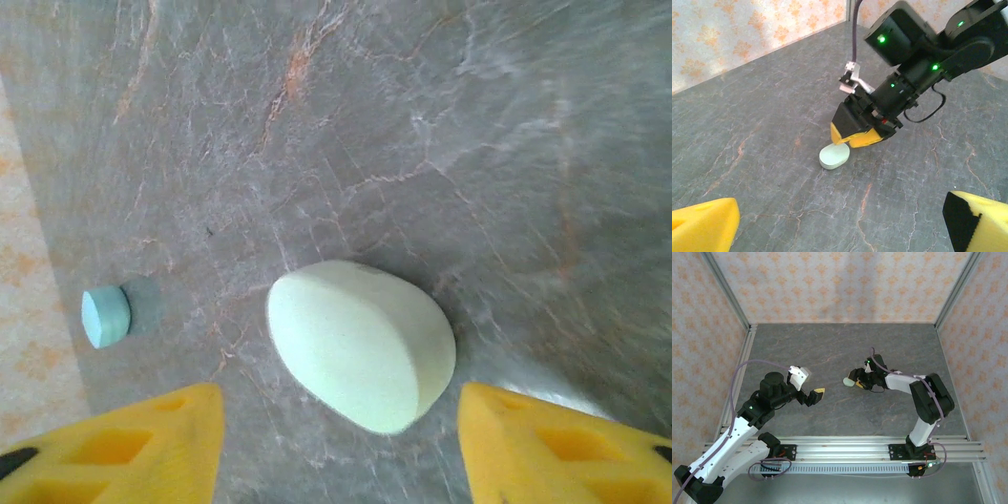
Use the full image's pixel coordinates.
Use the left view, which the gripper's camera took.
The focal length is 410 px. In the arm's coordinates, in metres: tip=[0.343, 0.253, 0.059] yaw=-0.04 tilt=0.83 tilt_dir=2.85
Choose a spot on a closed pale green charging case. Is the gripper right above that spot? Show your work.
Closed pale green charging case: at (361, 348)
Where the gripper would land: (383, 378)
Error right in the image ≈ -0.007 m
Error up in the image ≈ 0.006 m
Image right, in the arm's axes = (cos(yaw), sin(yaw)) = (cos(-0.04), sin(-0.04)) = (0.999, -0.040)
Image up, in the arm's axes = (-sin(yaw), cos(yaw)) = (0.040, 0.999)
Move = error right * image right + error up * image up = -0.007 * (0.999, -0.040) + 0.006 * (0.040, 0.999) = (-0.007, 0.006) m
Target = tip + move = (0.343, 0.253) + (-0.007, 0.006) = (0.336, 0.259) m
Distance to move = sqrt((-0.007)^2 + 0.006^2) = 0.009 m
Lined up (within 0.02 m)? 0.009 < 0.02, so yes
